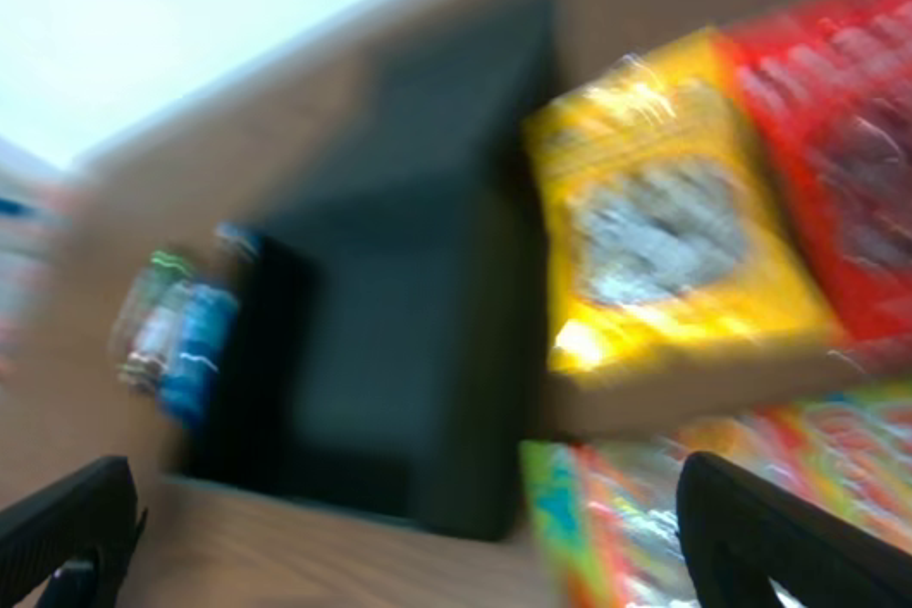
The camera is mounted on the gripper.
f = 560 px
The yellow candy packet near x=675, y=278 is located 20.4 centimeters from the end effector's fingertips.
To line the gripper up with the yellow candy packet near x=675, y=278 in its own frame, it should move 12.4 centimeters right and 2.6 centimeters down.
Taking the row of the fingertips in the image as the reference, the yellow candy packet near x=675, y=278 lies above it.
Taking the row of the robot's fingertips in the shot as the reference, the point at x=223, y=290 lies above it.
